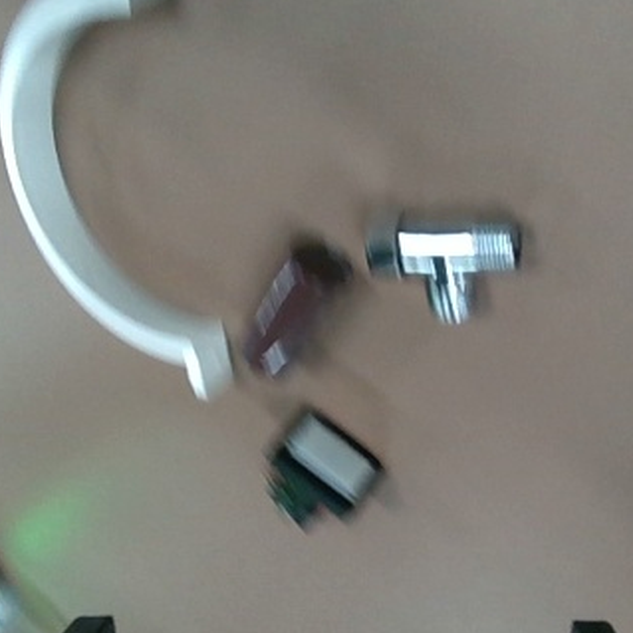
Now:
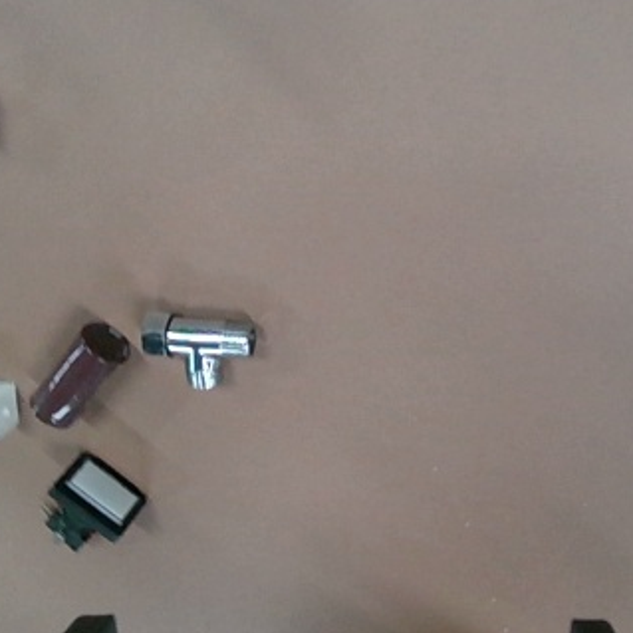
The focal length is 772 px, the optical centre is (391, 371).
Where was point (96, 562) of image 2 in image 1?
[327, 543]
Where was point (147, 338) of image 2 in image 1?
[374, 249]
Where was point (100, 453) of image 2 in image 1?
[324, 408]
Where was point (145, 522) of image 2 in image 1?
[383, 495]
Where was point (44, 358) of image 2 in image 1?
[252, 286]
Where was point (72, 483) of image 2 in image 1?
[293, 447]
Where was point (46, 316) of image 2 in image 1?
[251, 236]
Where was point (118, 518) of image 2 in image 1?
[346, 491]
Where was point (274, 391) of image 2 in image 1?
[549, 317]
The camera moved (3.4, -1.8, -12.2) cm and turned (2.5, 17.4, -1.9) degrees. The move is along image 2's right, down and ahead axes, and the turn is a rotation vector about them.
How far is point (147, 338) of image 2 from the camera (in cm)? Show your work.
Same point in image 1: (374, 249)
Lens distortion: small
Corrected for the turn = (374, 249) rotated by (-2.5, -17.4, 1.9) degrees = (135, 273)
Parallax in y = 273 - 338 = -65 px
Pixels from centre = 273 - 371 = -98 px
Depth = (focal length * move down - pixels from centre * move ahead) / parallax = (772 * (-1.8) - (-98) * (-12.2)) / (-65) = (-1389.6 - 1195.6) / (-65) = -2585.2 / (-65) = 39.8 cm
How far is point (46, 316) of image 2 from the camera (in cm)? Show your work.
Same point in image 1: (251, 236)
Lens distortion: small
Corrected for the turn = (251, 236) rotated by (-2.5, -17.4, 1.9) degrees = (-7, 249)
Parallax in y = 249 - 316 = -67 px
Pixels from centre = 249 - 371 = -122 px
Depth = (focal length * move down - pixels from centre * move ahead) / parallax = (772 * (-1.8) - (-122) * (-12.2)) / (-67) = (-1389.6 - 1488.4) / (-67) = -2878 / (-67) = 43.0 cm
